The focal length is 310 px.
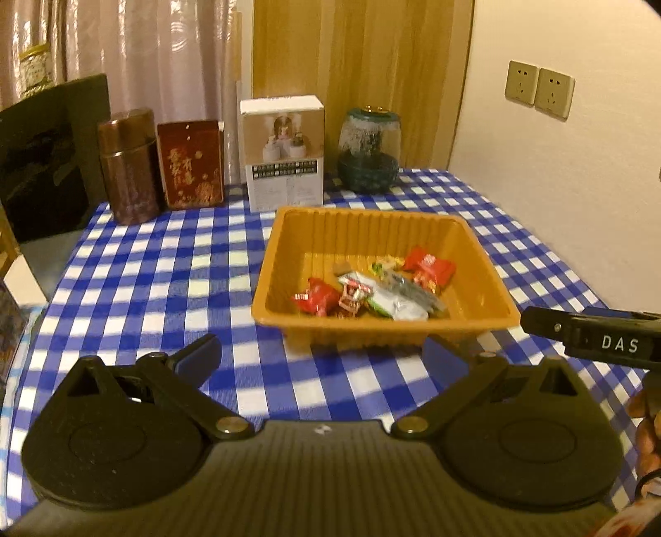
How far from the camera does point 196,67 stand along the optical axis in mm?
1066

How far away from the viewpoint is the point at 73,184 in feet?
1.779

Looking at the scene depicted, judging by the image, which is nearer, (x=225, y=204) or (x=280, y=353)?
(x=280, y=353)

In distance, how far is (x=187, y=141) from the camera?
44.7 centimetres

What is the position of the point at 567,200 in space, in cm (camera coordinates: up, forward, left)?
(11.4, 43.6, -45.8)

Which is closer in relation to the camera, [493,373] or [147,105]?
[493,373]

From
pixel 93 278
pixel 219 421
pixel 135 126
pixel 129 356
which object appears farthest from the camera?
pixel 135 126

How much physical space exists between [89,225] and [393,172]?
61.3 cm

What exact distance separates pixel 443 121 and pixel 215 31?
1.053m

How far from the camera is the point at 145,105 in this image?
3.653ft

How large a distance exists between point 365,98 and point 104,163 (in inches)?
20.77

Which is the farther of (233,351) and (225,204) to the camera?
(225,204)

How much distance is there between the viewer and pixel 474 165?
26.43 inches

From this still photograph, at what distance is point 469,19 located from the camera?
0.507 meters

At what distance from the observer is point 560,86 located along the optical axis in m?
0.373

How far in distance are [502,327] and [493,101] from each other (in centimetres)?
55.8

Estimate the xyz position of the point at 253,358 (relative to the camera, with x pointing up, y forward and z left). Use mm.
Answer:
(-100, 303, 72)

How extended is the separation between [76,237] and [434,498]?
0.880 meters

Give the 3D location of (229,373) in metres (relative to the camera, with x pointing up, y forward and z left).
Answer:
(-0.112, 0.284, 0.093)

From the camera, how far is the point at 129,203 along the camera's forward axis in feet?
1.483

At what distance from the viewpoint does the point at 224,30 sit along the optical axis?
39.50 inches

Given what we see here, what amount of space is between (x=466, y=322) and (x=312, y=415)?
169mm

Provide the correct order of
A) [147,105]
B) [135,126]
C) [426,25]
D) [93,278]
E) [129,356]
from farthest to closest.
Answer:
[147,105], [426,25], [135,126], [93,278], [129,356]
